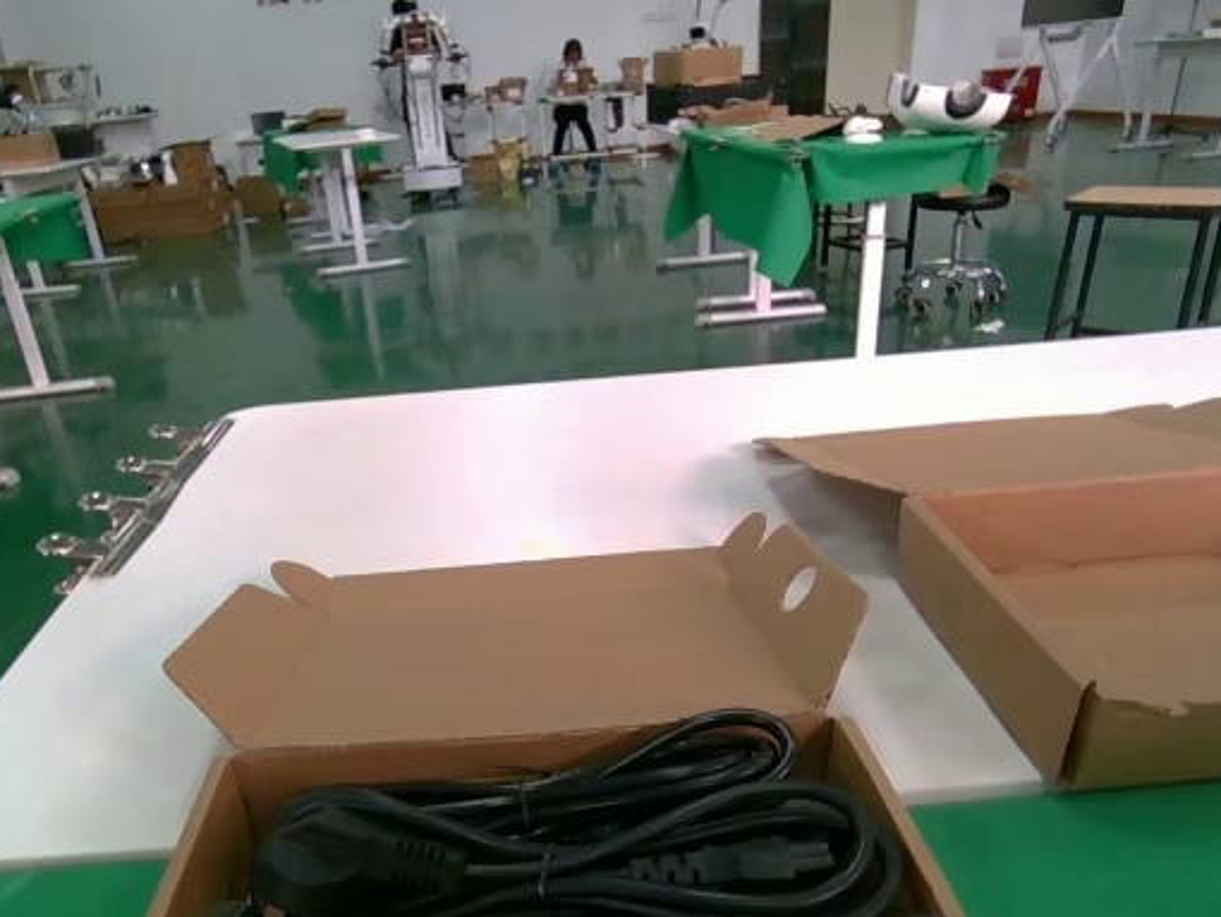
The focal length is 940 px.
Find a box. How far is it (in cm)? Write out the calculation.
Position in the image: (688, 65)
Opposite edges: (653, 69), (739, 64)
Size in the image = √((739 - 653)² + (69 - 64)²) = 86 px
Real size ≈ 41.2 cm
Depth = focal length × real size / size in the image = 940 × 41.2 / 86 = 450.3 cm
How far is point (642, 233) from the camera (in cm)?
550.5
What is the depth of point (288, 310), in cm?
460.0
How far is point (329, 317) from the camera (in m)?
4.392
